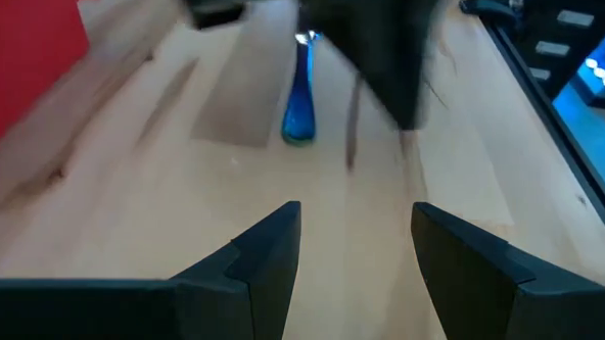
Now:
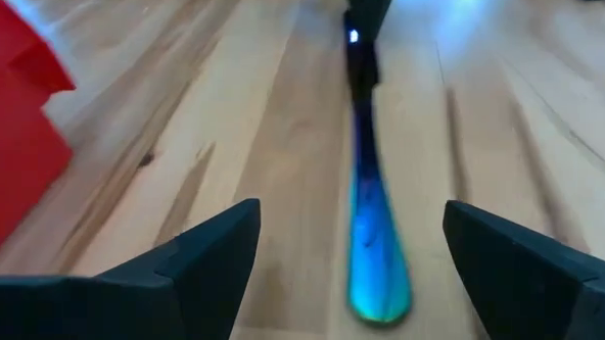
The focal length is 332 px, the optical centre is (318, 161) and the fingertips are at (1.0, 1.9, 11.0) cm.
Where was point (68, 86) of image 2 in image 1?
out of view
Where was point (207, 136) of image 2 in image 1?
[193, 52]
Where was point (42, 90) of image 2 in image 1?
out of view
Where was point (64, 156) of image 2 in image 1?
[86, 45]
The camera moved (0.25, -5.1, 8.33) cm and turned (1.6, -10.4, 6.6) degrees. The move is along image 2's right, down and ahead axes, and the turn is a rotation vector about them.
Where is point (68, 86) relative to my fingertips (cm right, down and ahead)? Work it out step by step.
Same point in image 1: out of view, so can't triangulate
Depth by eye: about 15.1 cm
Right of the camera: about -11.5 cm
Down from the camera: about -3.5 cm
Offset = (right, down, depth) - fingertips = (-11.5, -3.5, 15.1) - (1.0, 1.9, 11.0) = (-12.5, -5.4, 4.1) cm
Between the fingers? no
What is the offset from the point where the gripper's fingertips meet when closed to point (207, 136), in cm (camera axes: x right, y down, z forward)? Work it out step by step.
Same point in image 1: (193, 52)
Lens distortion: small
Corrected for the turn = (193, 52) rotated by (-1.6, 10.4, -6.6) degrees = (248, 78)
Disparity in y = 78 - 136 = -58 px
Pixels from centre = 78 - 161 = -83 px
Depth = (focal length * move down - pixels from centre * move ahead) / disparity = (332 * (-5.1) - (-83) * 8.33) / (-58) = (-1693.2 - (-691.39)) / (-58) = -1001.81 / (-58) = 17.3 cm
Right of the camera = (x - centre x) * depth / focal length = (207 - 318) * 17.3 / 332 = -5.8 cm
Down from the camera = (y - centre y) * depth / focal length = (136 - 161) * 17.3 / 332 = -1.3 cm
Offset = (right, down, depth) - fingertips = (-5.8, -1.3, 17.3) - (1.0, 1.9, 11.0) = (-6.8, -3.2, 6.3) cm
Between the fingers? no
